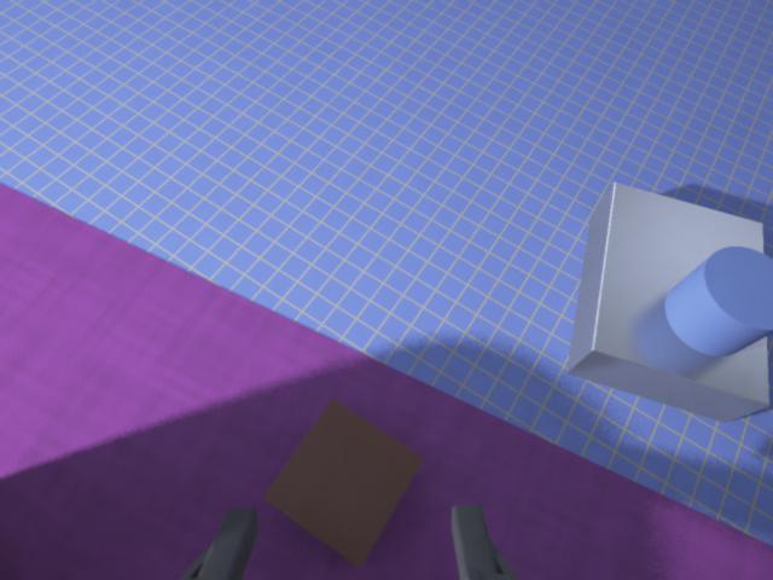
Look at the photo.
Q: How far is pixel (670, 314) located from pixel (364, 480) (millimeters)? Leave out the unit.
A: 126
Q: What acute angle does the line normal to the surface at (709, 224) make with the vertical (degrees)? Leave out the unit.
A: 0
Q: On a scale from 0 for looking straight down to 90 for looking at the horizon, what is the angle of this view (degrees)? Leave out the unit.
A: 28
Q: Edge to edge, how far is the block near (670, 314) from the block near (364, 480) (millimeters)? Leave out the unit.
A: 73
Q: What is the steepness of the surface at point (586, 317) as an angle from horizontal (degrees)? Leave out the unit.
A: 90
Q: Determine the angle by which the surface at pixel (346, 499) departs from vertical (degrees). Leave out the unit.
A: 90
